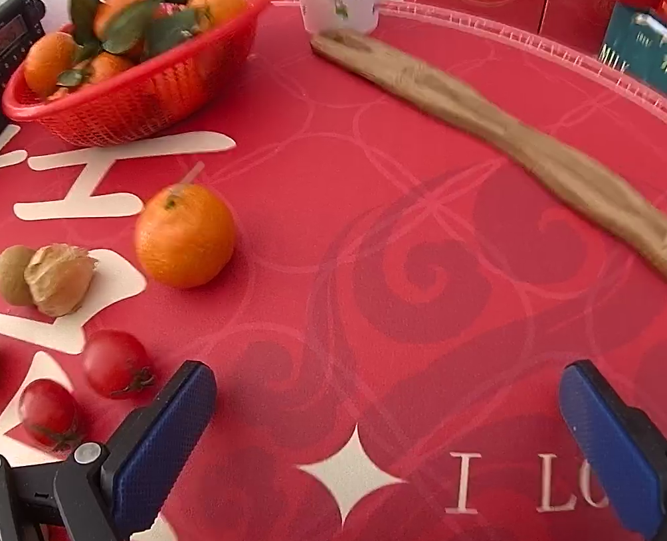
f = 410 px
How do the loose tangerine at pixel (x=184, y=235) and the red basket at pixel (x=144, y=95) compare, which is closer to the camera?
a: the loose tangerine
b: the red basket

a

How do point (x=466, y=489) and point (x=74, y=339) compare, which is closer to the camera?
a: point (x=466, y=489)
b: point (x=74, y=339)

a

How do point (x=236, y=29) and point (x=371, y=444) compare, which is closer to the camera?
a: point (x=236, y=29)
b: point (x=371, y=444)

b

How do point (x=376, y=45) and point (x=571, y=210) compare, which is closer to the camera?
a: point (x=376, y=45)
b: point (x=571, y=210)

b

